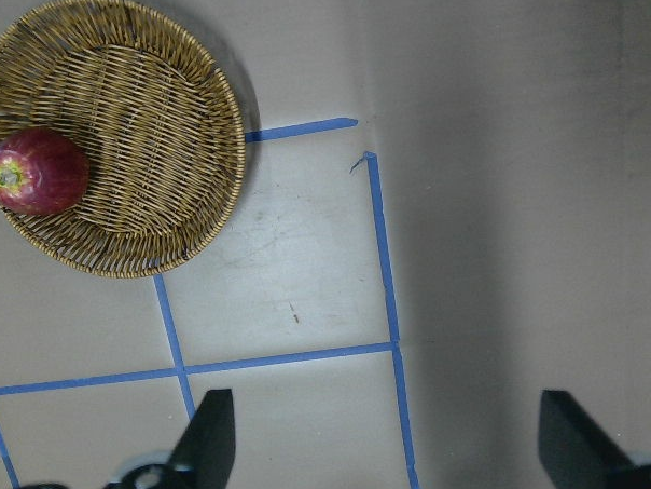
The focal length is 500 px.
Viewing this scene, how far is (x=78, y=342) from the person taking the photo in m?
0.55

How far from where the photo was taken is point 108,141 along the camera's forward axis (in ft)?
1.59

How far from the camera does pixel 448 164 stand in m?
0.48

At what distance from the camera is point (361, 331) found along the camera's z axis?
1.732 ft

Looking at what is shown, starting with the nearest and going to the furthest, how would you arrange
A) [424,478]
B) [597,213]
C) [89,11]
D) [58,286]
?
[89,11], [597,213], [58,286], [424,478]

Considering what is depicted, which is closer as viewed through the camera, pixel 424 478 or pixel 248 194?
pixel 248 194

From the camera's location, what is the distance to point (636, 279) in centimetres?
49.7

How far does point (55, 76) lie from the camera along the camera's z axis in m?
0.47

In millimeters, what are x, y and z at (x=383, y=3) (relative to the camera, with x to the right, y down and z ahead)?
(52, -217, 447)

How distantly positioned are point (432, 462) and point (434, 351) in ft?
0.45

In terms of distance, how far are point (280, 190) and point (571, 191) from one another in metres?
0.28

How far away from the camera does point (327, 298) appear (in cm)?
52.1

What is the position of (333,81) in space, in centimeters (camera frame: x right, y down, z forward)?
(0.8, -15.3, 46.6)

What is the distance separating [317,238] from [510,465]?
339 mm

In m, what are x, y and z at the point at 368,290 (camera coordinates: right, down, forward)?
(0.044, 0.048, 0.516)

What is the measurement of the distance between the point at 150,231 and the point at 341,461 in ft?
1.08

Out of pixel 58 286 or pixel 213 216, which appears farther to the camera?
pixel 58 286

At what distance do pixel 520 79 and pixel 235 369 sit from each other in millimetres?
412

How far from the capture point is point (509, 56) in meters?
0.45

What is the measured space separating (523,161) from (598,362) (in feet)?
0.76

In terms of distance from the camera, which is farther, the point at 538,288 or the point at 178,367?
the point at 178,367

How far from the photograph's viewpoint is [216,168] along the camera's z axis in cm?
48.3

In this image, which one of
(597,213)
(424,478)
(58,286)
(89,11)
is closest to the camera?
(89,11)
